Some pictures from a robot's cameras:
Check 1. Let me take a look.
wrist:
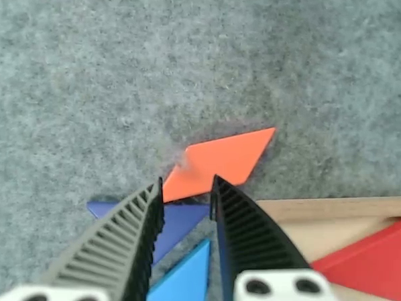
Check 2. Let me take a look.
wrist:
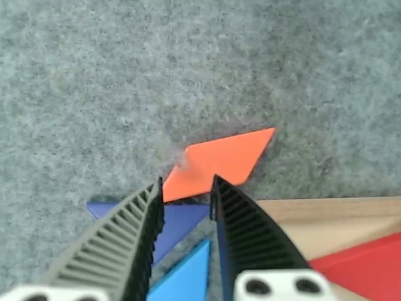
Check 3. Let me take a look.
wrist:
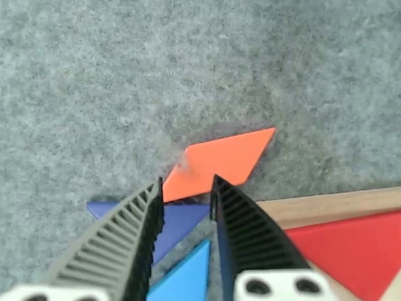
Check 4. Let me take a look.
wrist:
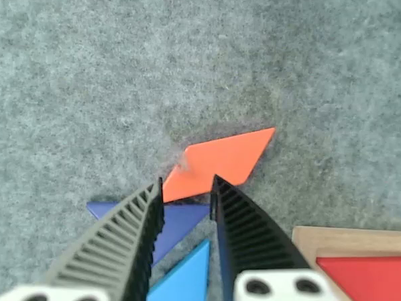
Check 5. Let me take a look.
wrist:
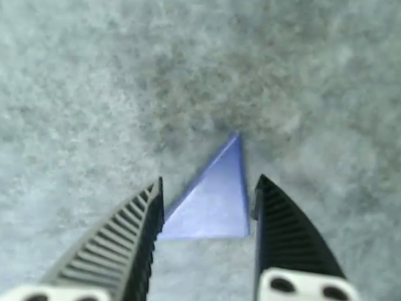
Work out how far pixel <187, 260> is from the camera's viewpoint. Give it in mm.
about 155 millimeters
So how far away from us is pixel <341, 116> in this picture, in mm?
about 125 millimeters
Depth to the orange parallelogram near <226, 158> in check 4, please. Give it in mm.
about 158 millimeters
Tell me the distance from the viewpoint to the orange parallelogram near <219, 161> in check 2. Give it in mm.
about 158 millimeters
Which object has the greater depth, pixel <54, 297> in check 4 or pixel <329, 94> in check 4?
pixel <329, 94> in check 4
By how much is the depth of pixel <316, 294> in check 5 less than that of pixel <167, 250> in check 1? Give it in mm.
87 millimeters
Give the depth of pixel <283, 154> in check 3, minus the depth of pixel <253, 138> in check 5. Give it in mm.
41 millimeters
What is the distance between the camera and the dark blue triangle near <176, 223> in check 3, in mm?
about 153 millimeters
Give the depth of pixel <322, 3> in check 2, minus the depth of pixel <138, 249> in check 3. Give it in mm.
85 millimeters
